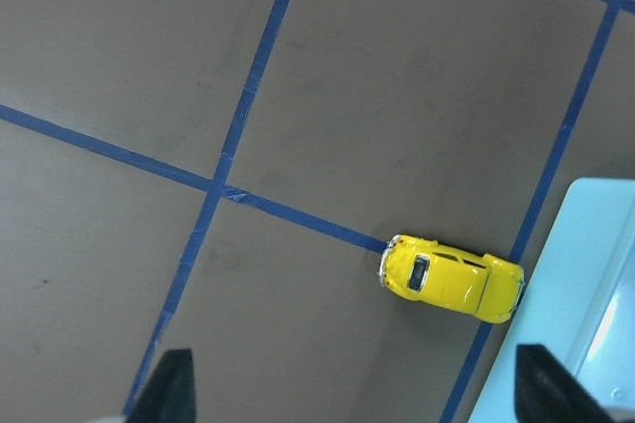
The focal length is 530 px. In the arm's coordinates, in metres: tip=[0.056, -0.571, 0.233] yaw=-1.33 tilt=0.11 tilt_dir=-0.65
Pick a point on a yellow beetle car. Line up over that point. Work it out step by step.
Yellow beetle car: pixel (424, 270)
Spot straight below the gripper: (302, 230)
Error right in the image ≈ 0.084 m
Error up in the image ≈ -0.027 m
Image right, in the arm's axes = (cos(yaw), sin(yaw)) = (cos(-1.33), sin(-1.33)) = (0.238, -0.971)
Image up, in the arm's axes = (-sin(yaw), cos(yaw)) = (0.971, 0.238)
Move = error right × image right + error up × image up = 0.084 × (0.238, -0.971) + (-0.027) × (0.971, 0.238) = (-0.006, -0.088) m
Target = tip + move = (0.056, -0.571) + (-0.006, -0.088) = (0.050, -0.659) m
Distance to move = √((-0.006)² + (-0.088)²) = 0.088 m
Lined up to begin with (within 0.02 m)? 0.088 ≥ 0.02, so no
